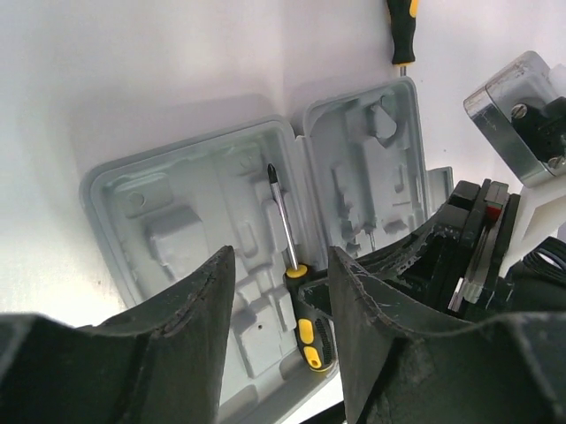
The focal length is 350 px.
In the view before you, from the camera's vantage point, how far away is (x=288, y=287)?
9.11 inches

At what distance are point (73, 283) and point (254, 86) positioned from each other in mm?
149

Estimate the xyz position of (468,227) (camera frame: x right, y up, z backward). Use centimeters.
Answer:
(8.0, -0.7, -15.0)

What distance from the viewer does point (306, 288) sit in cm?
22.1

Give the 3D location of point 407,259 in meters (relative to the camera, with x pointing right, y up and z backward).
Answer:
(0.060, -0.023, -0.169)

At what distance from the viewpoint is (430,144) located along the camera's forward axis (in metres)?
0.33

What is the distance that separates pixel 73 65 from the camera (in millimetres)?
157

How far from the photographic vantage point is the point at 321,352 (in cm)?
24.4

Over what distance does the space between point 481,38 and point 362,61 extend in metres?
0.19

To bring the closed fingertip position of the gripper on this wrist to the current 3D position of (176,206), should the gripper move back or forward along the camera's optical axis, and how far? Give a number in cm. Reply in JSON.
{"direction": "forward", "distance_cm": 4.0}

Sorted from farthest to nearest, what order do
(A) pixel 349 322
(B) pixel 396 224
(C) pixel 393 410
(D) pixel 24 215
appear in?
1. (B) pixel 396 224
2. (D) pixel 24 215
3. (A) pixel 349 322
4. (C) pixel 393 410

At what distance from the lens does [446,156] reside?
354mm

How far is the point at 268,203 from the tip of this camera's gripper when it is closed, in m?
0.07

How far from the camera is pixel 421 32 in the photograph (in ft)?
0.99

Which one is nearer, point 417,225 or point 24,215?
point 24,215

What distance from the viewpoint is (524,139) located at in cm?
12.1

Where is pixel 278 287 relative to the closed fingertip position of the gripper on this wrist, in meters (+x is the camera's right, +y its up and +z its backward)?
(-0.003, -0.031, -0.081)

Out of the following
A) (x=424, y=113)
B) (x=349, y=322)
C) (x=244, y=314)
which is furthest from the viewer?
(x=424, y=113)

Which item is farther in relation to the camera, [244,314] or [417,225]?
[417,225]

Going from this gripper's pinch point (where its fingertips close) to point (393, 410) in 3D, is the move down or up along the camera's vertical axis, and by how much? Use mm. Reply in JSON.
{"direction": "down", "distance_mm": 22}

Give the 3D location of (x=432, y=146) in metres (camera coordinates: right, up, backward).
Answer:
(0.145, 0.065, -0.337)

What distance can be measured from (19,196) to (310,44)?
0.629 feet

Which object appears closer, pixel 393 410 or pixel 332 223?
pixel 393 410

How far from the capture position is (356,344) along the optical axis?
3.61 inches

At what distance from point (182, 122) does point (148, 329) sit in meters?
0.15

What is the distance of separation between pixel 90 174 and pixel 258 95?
0.353ft
